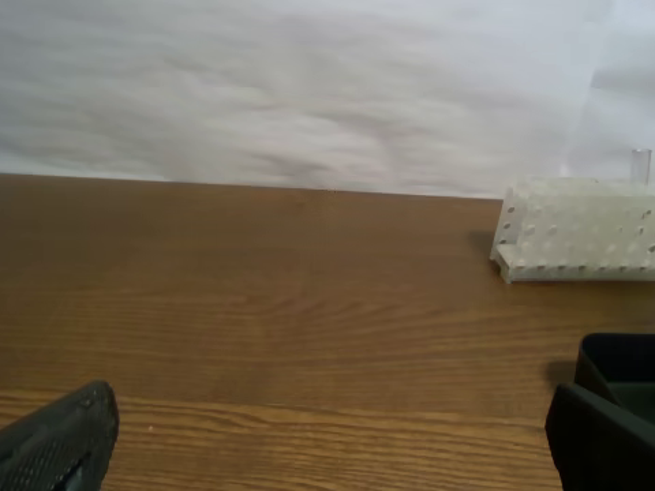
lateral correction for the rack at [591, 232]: Right
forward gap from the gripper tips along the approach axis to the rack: 34.1 cm
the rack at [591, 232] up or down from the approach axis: Down
